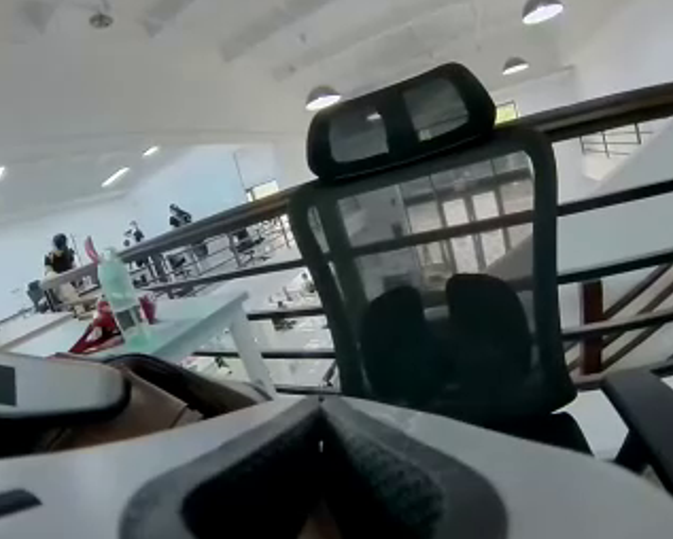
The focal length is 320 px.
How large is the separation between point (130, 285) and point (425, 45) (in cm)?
527.3

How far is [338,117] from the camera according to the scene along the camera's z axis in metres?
0.59

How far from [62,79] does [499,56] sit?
6.13 meters

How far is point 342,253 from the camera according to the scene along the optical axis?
24.93 inches

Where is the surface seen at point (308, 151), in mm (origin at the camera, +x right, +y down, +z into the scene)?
(-52, -227, 587)

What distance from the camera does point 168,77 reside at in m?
3.45

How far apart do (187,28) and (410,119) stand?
4.26 m

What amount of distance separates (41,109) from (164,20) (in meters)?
1.72

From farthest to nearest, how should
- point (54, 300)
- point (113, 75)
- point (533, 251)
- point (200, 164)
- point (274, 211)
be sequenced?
point (200, 164), point (113, 75), point (54, 300), point (274, 211), point (533, 251)

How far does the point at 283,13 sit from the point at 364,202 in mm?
4218

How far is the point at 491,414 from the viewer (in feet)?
1.87

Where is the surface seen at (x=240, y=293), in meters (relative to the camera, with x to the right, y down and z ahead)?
(-0.301, 0.080, 0.986)

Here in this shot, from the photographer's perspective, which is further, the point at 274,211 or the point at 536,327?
the point at 274,211

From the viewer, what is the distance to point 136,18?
8.332 ft

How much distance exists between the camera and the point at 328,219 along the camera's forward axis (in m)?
0.63

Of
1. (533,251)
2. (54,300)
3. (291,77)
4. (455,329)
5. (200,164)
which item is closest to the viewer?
(533,251)

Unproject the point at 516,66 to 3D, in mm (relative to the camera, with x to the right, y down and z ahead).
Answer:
(3056, -3314, 4353)

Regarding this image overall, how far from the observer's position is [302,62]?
438.2 centimetres

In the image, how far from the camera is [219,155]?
5644 mm

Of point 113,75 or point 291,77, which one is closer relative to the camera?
point 113,75

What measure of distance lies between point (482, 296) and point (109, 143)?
4206 millimetres

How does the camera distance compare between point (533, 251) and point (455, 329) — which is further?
point (455, 329)

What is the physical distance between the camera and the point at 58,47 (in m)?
2.21
